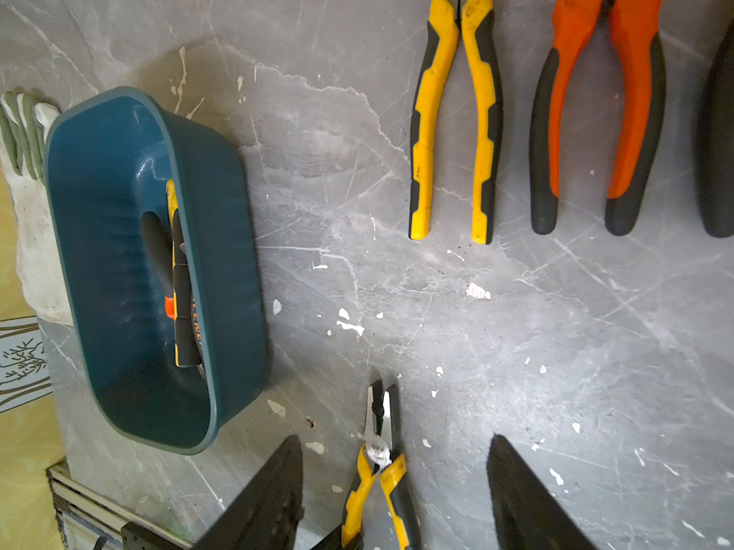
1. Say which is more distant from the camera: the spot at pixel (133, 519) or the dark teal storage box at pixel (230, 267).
The spot at pixel (133, 519)
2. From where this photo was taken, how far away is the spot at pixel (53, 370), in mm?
473 mm
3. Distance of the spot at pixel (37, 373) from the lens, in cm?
52.1 cm
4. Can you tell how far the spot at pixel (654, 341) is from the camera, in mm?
154 mm
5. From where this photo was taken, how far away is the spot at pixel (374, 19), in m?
0.198 m
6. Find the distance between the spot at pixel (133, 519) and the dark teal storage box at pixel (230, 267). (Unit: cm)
41.9 cm
